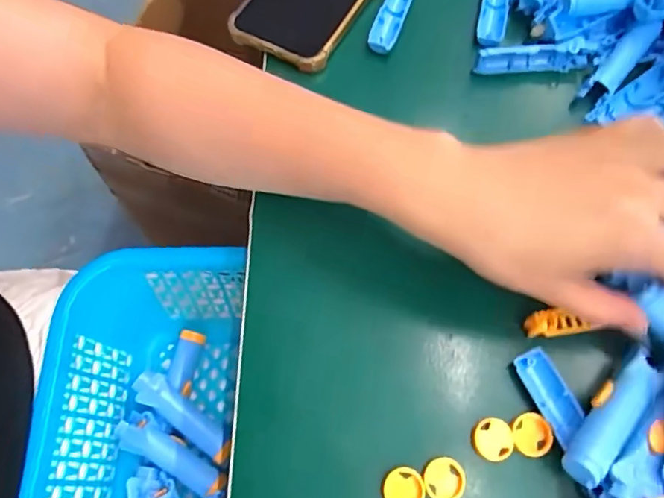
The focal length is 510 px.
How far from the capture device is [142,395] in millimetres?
349

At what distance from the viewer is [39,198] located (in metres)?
1.231

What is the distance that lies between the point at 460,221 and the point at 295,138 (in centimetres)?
9.7

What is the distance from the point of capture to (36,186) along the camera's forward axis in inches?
48.18

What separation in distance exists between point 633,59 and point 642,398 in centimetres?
22.5

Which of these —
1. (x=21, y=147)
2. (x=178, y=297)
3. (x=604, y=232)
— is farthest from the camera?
(x=21, y=147)

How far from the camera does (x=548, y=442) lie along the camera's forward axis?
0.811 ft

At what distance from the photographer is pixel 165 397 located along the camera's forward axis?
1.155 feet

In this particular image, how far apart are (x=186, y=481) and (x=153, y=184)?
16.24 inches

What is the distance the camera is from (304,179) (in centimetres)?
26.9

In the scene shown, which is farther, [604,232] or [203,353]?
[203,353]

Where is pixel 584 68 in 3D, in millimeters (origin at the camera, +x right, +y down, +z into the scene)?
(174, -125, 342)

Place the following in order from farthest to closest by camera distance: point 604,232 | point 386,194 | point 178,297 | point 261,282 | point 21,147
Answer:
point 21,147
point 178,297
point 261,282
point 386,194
point 604,232

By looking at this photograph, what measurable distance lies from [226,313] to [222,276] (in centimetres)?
4.7

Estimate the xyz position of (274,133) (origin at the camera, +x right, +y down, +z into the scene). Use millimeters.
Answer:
(-30, -60, 266)

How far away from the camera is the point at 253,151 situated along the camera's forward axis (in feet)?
0.908

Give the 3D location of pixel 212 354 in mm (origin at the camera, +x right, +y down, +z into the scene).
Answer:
(-91, 80, 395)

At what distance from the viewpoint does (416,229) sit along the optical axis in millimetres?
232

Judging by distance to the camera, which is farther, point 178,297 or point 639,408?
point 178,297

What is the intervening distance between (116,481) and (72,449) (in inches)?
2.05

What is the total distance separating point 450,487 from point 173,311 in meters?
0.240

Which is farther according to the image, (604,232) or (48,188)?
(48,188)

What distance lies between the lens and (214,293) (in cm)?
37.3
